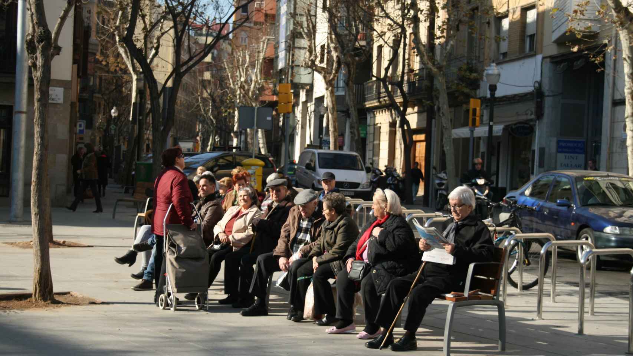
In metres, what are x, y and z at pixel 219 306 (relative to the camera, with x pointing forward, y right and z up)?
(10.16, -1.09, -1.45)

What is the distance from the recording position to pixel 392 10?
4719 cm

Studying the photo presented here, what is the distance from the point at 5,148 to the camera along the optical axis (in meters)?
25.6

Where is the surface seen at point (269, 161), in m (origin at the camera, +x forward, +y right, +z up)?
(29.78, -1.54, 0.56)

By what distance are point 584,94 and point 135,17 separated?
15728mm

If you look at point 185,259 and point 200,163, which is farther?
point 200,163

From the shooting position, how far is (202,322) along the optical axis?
8.95 metres

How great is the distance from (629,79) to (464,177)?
7658mm

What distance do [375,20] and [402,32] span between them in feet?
3.70

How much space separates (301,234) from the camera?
32.4 ft

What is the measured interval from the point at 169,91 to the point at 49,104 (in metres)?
3.59

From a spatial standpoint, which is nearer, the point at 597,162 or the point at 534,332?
the point at 534,332

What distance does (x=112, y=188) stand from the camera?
43.8 m

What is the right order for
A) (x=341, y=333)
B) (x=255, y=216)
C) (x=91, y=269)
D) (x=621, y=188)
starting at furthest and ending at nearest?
1. (x=621, y=188)
2. (x=91, y=269)
3. (x=255, y=216)
4. (x=341, y=333)

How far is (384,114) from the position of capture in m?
49.4

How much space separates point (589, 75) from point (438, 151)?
1184 centimetres

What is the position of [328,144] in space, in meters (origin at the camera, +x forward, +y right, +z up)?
(51.31, 0.71, 1.93)

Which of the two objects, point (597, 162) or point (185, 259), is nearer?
point (185, 259)

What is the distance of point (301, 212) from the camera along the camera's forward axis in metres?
9.86

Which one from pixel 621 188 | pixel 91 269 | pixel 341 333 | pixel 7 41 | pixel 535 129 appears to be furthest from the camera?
pixel 535 129

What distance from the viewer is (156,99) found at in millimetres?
25141

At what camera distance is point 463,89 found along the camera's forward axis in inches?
1377

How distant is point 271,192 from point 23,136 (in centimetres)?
1068
